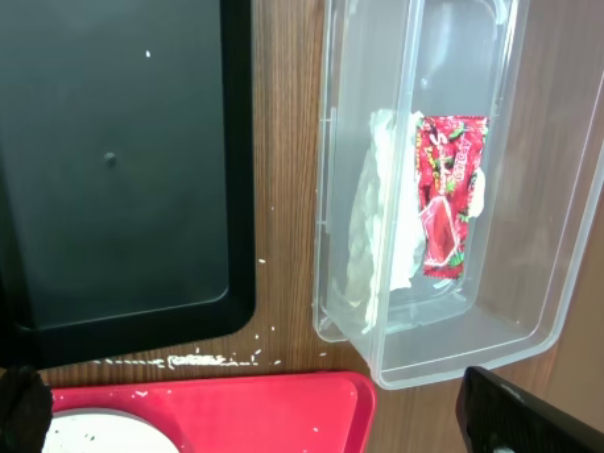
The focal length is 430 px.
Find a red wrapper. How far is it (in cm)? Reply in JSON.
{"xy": [451, 136], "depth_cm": 33.6}
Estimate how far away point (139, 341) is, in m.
0.334
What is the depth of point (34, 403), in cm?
9.1
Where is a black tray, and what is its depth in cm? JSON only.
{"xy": [90, 125], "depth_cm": 28.7}
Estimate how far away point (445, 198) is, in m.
0.346
